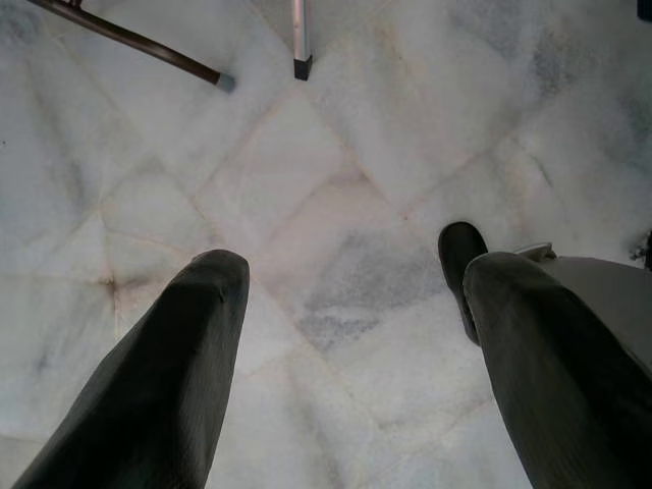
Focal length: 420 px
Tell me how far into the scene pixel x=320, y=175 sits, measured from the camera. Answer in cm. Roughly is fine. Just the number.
66
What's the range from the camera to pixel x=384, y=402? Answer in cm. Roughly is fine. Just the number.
67
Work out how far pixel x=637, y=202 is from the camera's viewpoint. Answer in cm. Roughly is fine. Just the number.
60
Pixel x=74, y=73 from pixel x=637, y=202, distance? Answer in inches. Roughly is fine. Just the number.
37
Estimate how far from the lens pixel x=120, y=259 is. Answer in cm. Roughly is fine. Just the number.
73
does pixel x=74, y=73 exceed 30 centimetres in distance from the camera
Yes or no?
Yes
